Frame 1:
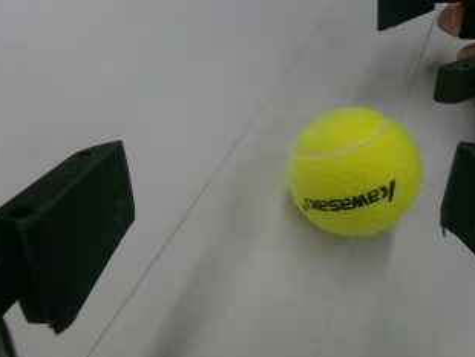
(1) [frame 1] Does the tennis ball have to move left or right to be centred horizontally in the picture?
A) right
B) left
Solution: B)
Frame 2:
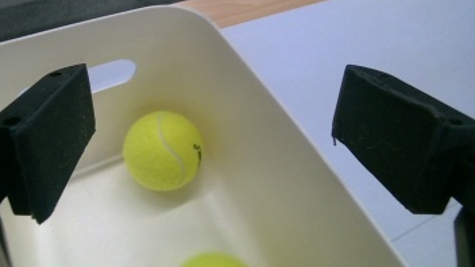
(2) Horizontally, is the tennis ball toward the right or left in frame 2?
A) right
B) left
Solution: B)
